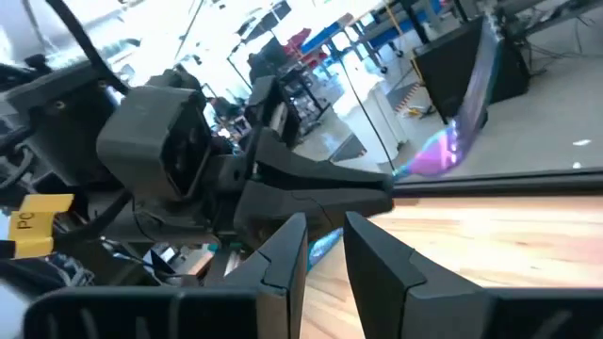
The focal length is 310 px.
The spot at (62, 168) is 0.290 meters above the table.
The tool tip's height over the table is 0.208 meters.
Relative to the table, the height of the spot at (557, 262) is 0.000 meters.
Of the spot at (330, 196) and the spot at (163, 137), the spot at (163, 137) is higher.
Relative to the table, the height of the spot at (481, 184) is 0.016 meters.
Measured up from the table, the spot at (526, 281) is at 0.000 meters.
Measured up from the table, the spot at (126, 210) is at 0.247 meters.
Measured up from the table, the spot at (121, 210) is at 0.249 meters.
